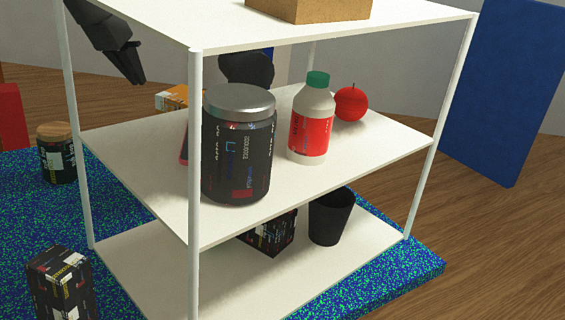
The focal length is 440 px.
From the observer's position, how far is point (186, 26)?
1.299ft

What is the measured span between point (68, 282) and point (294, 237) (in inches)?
16.70

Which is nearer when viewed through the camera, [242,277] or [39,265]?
[39,265]

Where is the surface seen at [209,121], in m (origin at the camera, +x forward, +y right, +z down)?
(0.462, -0.076, -0.040)

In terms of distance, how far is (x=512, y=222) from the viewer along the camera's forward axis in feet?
8.506

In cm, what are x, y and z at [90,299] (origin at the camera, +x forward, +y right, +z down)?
(47.3, -20.5, 14.9)

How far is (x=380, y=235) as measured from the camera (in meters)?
0.820

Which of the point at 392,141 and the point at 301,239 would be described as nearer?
the point at 392,141

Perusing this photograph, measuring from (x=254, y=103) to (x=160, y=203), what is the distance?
157mm

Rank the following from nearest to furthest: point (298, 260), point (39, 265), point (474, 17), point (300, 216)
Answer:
point (39, 265)
point (474, 17)
point (298, 260)
point (300, 216)

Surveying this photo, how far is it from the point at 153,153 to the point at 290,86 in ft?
1.178

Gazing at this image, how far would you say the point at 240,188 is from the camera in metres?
0.492

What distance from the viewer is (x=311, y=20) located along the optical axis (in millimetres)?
454

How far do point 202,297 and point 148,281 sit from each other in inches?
3.42

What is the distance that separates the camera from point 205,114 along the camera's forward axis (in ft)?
1.543

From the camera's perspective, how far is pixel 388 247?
31.19 inches

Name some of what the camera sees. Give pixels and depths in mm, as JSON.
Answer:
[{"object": "bottle", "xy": [311, 121], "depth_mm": 574}, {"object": "cup", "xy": [330, 219], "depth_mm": 733}, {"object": "jar", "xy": [237, 143], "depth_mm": 463}]

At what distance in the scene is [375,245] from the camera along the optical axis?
793 millimetres
